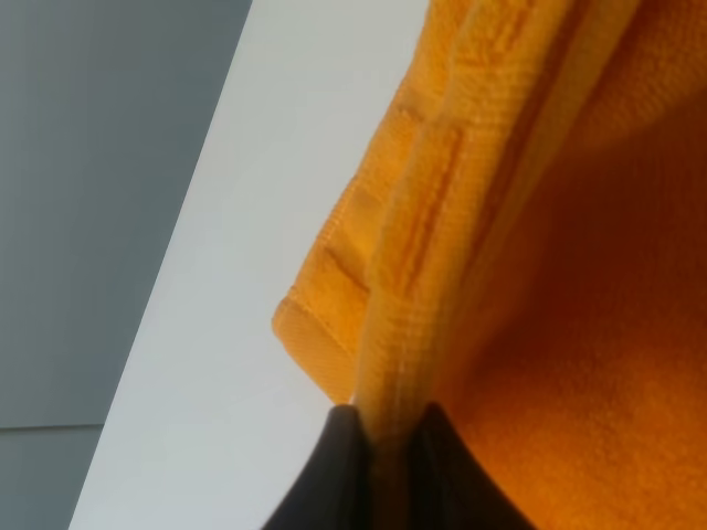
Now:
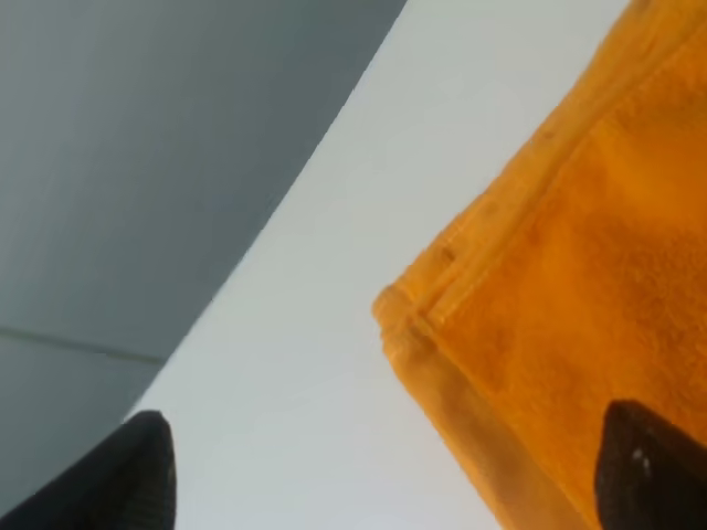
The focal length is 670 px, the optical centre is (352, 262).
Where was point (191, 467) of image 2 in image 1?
[126, 499]
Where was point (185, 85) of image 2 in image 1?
[72, 108]
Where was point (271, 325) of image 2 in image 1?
[183, 340]
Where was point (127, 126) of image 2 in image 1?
[21, 159]
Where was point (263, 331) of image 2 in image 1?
[176, 348]
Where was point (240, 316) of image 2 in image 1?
[152, 336]
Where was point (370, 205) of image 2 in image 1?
[259, 201]
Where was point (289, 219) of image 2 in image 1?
[186, 228]
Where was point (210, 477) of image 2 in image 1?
[145, 506]
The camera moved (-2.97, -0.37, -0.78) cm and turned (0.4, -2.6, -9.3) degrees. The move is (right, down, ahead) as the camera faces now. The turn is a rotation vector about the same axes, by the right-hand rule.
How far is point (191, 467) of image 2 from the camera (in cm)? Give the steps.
Same point in image 1: (126, 499)
Lens distortion: small
Corrected for the turn = (126, 499) rotated by (-0.4, 2.6, 9.3) degrees = (124, 464)
Parallax in x = 124 - 191 = -67 px
Pixels from centre = 124 - 352 = -228 px
Depth = (focal length * move right - pixels from centre * move ahead) / parallax = (670 * (-2.97) - (-228) * (-0.78)) / (-67) = (-1989.9 - 177.84) / (-67) = -2167.74 / (-67) = 32.4 cm
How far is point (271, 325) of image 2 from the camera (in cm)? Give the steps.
Same point in image 1: (183, 340)
Lens distortion: small
Corrected for the turn = (183, 340) rotated by (-0.4, 2.6, 9.3) degrees = (204, 318)
Parallax in x = 204 - 271 = -67 px
Pixels from centre = 204 - 352 = -148 px
Depth = (focal length * move right - pixels from centre * move ahead) / parallax = (670 * (-2.97) - (-148) * (-0.78)) / (-67) = (-1989.9 - 115.44) / (-67) = -2105.34 / (-67) = 31.4 cm
